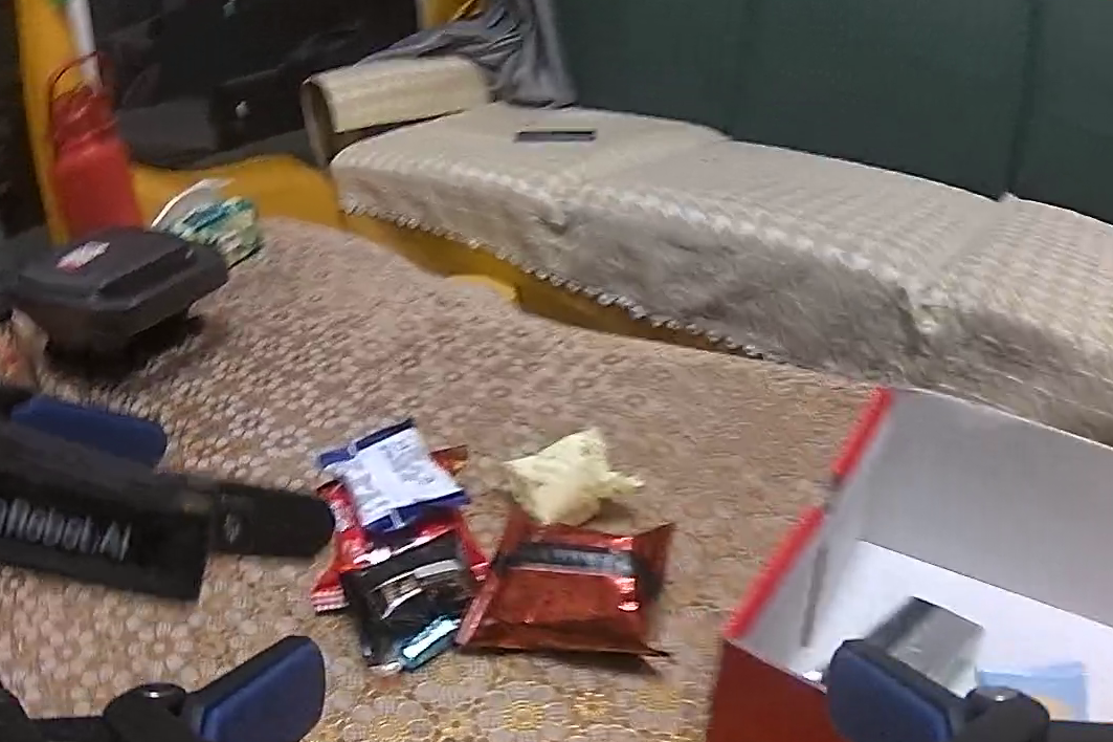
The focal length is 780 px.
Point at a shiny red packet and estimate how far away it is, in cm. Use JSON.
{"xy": [575, 579], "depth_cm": 37.8}
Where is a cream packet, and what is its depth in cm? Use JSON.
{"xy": [569, 473], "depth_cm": 44.8}
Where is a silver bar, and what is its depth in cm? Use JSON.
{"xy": [927, 630], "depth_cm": 35.2}
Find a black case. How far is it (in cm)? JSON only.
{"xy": [120, 284], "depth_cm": 59.0}
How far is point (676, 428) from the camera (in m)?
0.55
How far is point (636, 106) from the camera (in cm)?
168.7
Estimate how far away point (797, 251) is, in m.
1.01
